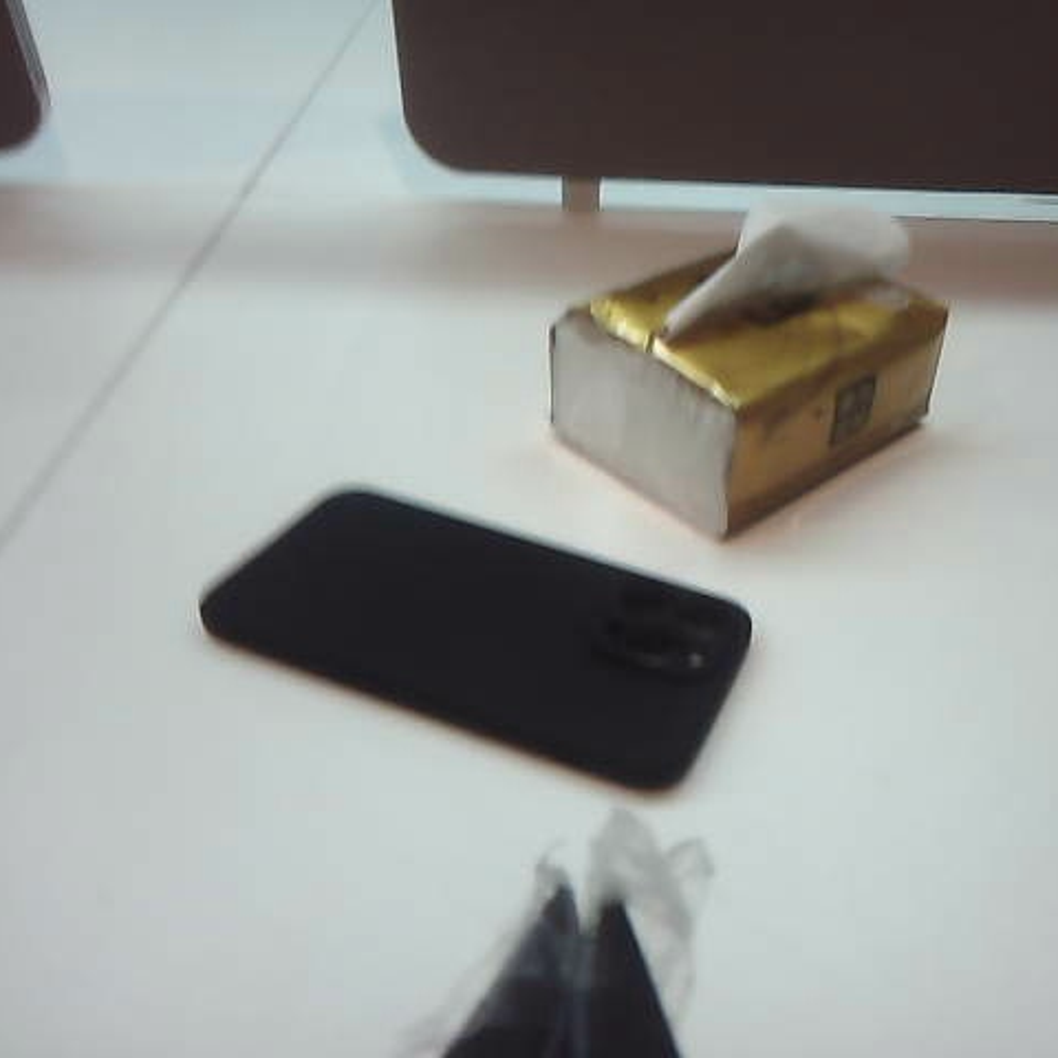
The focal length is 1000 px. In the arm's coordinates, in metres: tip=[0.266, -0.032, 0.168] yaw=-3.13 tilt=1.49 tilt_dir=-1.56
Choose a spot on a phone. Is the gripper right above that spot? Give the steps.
Phone: pixel (589, 662)
Where the gripper would land: below the picture
Offset right in the picture ≈ -0.015 m
Offset up in the picture ≈ 0.172 m
Picture right, in the arm's axes = (cos(yaw), sin(yaw)) = (cos(-3.13), sin(-3.13)) = (-1.000, -0.012)
Picture up, in the arm's axes = (-sin(yaw), cos(yaw)) = (0.012, -1.000)
Move = offset right * picture right + offset up * picture up = -0.015 * (-1.000, -0.012) + 0.172 * (0.012, -1.000) = (0.017, -0.172) m
Target = tip + move = (0.266, -0.032) + (0.017, -0.172) = (0.283, -0.204) m
Distance to move = sqrt(0.017^2 + (-0.172)^2) = 0.173 m
Lined up (within 0.02 m)? 0.173 >= 0.02, so no
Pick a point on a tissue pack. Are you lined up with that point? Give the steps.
Tissue pack: pixel (728, 417)
Where the gripper would land: below the picture
Offset right in the picture ≈ 0.026 m
Offset up in the picture ≈ 0.247 m
Picture right, in the arm's axes = (cos(yaw), sin(yaw)) = (cos(-3.13), sin(-3.13)) = (-1.000, -0.012)
Picture up, in the arm's axes = (-sin(yaw), cos(yaw)) = (0.012, -1.000)
Move = offset right * picture right + offset up * picture up = 0.026 * (-1.000, -0.012) + 0.247 * (0.012, -1.000) = (-0.023, -0.247) m
Target = tip + move = (0.266, -0.032) + (-0.023, -0.247) = (0.243, -0.279) m
Distance to move = sqrt((-0.023)^2 + (-0.247)^2) = 0.248 m
Lined up (within 0.02 m)? 0.248 >= 0.02, so no
